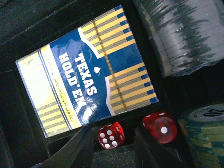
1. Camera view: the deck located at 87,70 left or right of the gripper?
Left.
